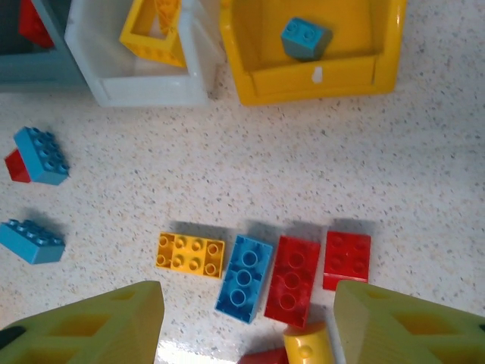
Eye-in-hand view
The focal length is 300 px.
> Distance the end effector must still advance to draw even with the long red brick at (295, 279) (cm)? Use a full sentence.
Depth-wise, along the approach, the long red brick at (295, 279) lies in front of the fingers by 10.3 cm.
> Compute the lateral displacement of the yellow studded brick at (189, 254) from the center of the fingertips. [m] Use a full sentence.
The lateral move that lines the hand up with the yellow studded brick at (189, 254) is 0.048 m left.
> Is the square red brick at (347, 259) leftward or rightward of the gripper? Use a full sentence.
For alignment with the square red brick at (347, 259), the direction of travel is right.
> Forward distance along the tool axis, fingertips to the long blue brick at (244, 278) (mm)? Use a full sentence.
In the pointing direction, the distance still to close between the jaws and the long blue brick at (244, 278) is 114 mm.
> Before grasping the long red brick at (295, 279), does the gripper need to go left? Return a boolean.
False
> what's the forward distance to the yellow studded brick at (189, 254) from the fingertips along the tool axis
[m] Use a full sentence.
Along the tool axis, the yellow studded brick at (189, 254) sits beyond the tool tip by 0.135 m.
